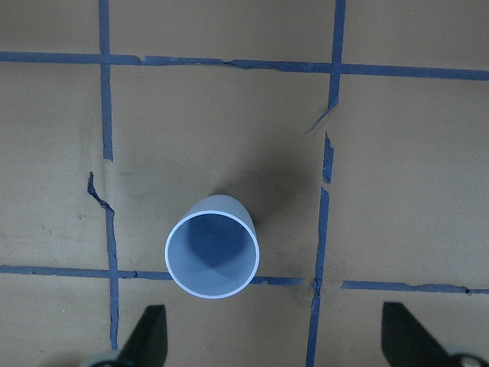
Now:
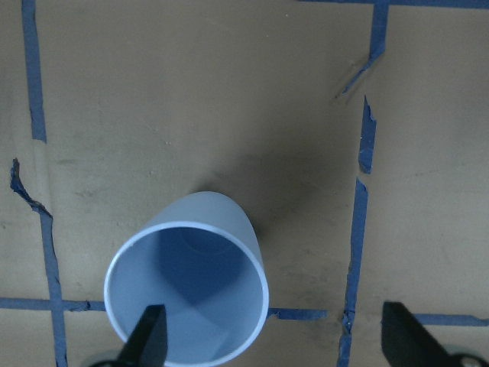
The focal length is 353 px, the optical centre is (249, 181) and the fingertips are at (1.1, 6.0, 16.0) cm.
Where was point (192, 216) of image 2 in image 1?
[216, 209]
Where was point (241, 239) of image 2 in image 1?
[245, 223]
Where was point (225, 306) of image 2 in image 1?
[232, 266]
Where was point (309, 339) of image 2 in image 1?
[290, 299]
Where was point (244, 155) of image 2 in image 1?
[245, 170]
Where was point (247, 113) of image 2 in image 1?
[248, 143]
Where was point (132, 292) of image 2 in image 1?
[178, 257]
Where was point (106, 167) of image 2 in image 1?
[152, 177]
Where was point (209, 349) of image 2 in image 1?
[222, 289]
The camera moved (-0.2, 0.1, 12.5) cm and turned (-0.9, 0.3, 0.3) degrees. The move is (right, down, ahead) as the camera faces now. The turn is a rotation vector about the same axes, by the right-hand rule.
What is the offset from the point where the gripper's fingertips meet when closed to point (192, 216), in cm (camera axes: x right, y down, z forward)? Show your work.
In image 1: (216, 209)
Lens distortion: small, but the parallax is too slight for a reliable depth
Estimated depth ≈ 17.4 cm
Right of the camera = (x - centre x) * depth / focal length = (192 - 249) * 17.4 / 353 = -2.8 cm
Down from the camera = (y - centre y) * depth / focal length = (216 - 181) * 17.4 / 353 = 1.7 cm
From the fingertips = (right, down, depth) - fingertips = (-2.8, 1.7, 17.4) - (1.1, 6.0, 16.0) = (-3.9, -4.3, 1.4) cm
Is that point where the fingertips would close? no
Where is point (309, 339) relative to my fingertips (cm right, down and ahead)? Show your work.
In image 1: (290, 299)
Lens distortion: small
With the camera's turn undone = (290, 299) rotated by (0.9, -0.3, -0.3) degrees = (289, 293)
Shift in y = 293 - 339 = -46 px
Pixels from centre = 293 - 181 = 112 px
Depth = (focal length * move down - pixels from centre * move ahead) / shift = (353 * 0.1 - 112 * 12.5) / (-46) = (35.3 - 1400) / (-46) = -1364.7 / (-46) = 29.7 cm
Right of the camera = (x - centre x) * depth / focal length = (309 - 249) * 29.7 / 353 = 5.0 cm
Down from the camera = (y - centre y) * depth / focal length = (339 - 181) * 29.7 / 353 = 13.3 cm
From the fingertips = (right, down, depth) - fingertips = (5.0, 13.3, 29.7) - (1.1, 6.0, 16.0) = (3.9, 7.3, 13.7) cm
Is that point where the fingertips would close? no
